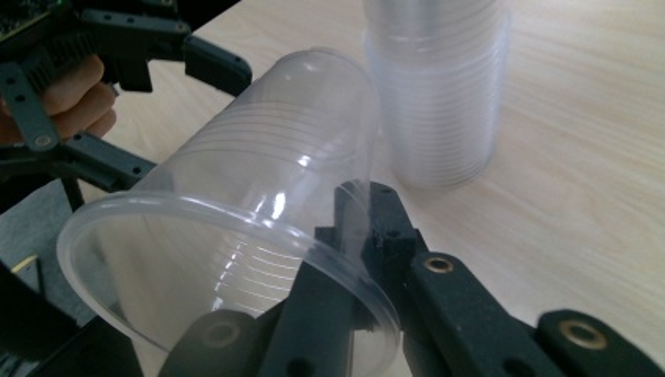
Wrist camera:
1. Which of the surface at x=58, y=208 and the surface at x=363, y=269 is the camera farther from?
surface at x=58, y=208
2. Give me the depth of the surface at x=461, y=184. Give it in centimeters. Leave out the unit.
21.6
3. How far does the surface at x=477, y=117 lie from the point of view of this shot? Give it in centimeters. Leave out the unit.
17.9
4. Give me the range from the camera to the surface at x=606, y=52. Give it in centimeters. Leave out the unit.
24.6
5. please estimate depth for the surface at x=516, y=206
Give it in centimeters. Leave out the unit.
19.8
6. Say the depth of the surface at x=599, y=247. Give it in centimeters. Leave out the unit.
17.3
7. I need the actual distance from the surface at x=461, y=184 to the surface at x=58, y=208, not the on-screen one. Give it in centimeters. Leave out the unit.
180.7
